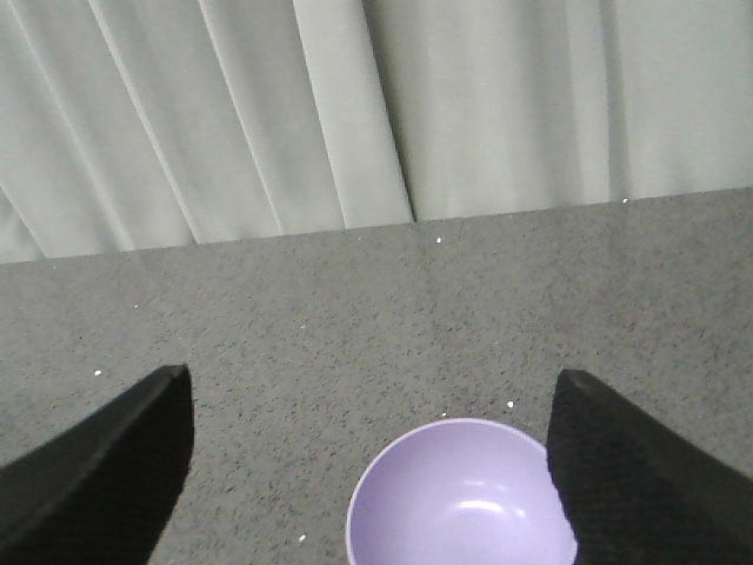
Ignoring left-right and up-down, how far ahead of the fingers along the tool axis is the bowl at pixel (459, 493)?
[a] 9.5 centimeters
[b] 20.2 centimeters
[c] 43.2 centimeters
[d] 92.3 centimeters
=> b
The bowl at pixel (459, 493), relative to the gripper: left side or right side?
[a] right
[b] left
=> a
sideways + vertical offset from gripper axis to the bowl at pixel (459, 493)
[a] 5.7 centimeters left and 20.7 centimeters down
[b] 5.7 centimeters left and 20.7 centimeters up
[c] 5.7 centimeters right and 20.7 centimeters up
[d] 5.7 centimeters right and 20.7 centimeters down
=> d
